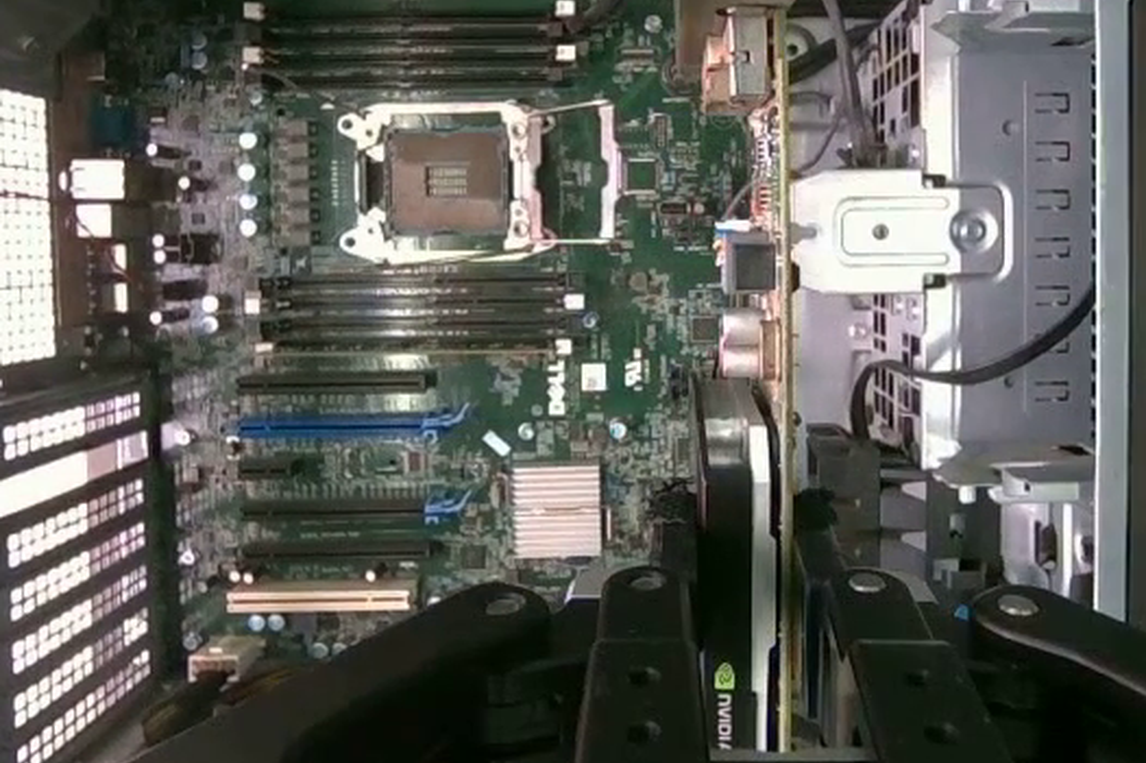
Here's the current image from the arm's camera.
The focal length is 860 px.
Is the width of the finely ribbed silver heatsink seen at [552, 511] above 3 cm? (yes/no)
yes

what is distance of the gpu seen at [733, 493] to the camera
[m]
0.136

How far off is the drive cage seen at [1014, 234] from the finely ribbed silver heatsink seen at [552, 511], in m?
0.244

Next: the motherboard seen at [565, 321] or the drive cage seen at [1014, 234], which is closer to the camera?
drive cage

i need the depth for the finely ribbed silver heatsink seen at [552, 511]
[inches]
16.1

